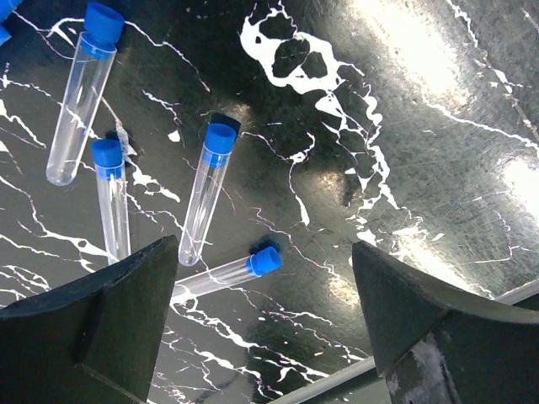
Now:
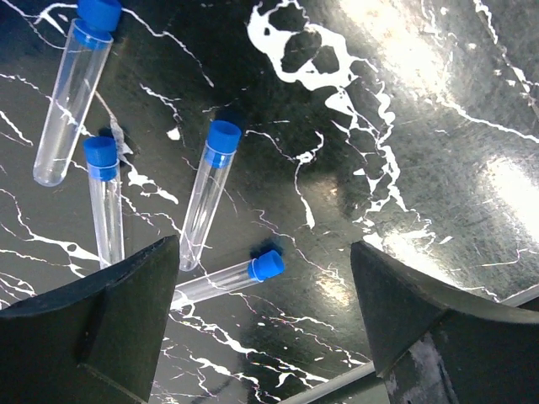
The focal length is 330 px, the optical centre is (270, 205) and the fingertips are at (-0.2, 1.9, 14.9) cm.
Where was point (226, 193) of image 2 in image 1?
[224, 192]
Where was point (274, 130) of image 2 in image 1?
[268, 132]
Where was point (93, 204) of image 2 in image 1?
[101, 202]
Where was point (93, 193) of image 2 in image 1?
[100, 192]
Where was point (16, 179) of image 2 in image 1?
[31, 179]
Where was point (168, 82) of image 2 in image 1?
[168, 88]
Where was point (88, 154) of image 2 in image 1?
[96, 155]
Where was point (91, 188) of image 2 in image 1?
[99, 188]
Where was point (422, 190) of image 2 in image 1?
[412, 188]
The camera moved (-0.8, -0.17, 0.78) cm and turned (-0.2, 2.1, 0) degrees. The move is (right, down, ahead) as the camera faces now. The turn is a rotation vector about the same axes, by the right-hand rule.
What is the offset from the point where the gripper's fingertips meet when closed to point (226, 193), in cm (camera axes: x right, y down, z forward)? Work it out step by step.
Same point in image 1: (224, 192)
Lens distortion: small
Without the rotation = (224, 192) rotated by (0.2, -2.1, 0) degrees = (212, 191)
Shift in x = 212 - 226 = -14 px
Pixels from centre = 212 - 270 = -58 px
Depth = (focal length * move right - pixels from centre * move ahead) / shift = (330 * (-0.8) - (-58) * 0.78) / (-14) = (-264 - (-45.24)) / (-14) = -218.76 / (-14) = 15.6 cm
Right of the camera = (x - centre x) * depth / focal length = (226 - 270) * 15.6 / 330 = -2.1 cm
Down from the camera = (y - centre y) * depth / focal length = (193 - 205) * 15.6 / 330 = -0.6 cm
From the fingertips = (right, down, depth) - fingertips = (-2.1, -0.6, 15.6) - (-0.2, 1.9, 14.9) = (-1.9, -2.5, 0.7) cm
Would the fingertips close on that exact spot? no
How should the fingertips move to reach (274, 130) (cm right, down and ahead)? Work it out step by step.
Same point in image 1: (268, 132)
Lens distortion: small
Without the rotation = (268, 132) rotated by (0.2, -2.1, 0) degrees = (256, 131)
Shift in x = 256 - 274 = -18 px
Pixels from centre = 256 - 270 = -14 px
Depth = (focal length * move right - pixels from centre * move ahead) / shift = (330 * (-0.8) - (-14) * 0.78) / (-18) = (-264 - (-10.92)) / (-18) = -253.08 / (-18) = 14.1 cm
Right of the camera = (x - centre x) * depth / focal length = (274 - 270) * 14.1 / 330 = 0.2 cm
Down from the camera = (y - centre y) * depth / focal length = (130 - 205) * 14.1 / 330 = -3.2 cm
From the fingertips = (right, down, depth) - fingertips = (0.2, -3.2, 14.1) - (-0.2, 1.9, 14.9) = (0.4, -5.1, -0.8) cm
Would the fingertips close on that exact spot? no
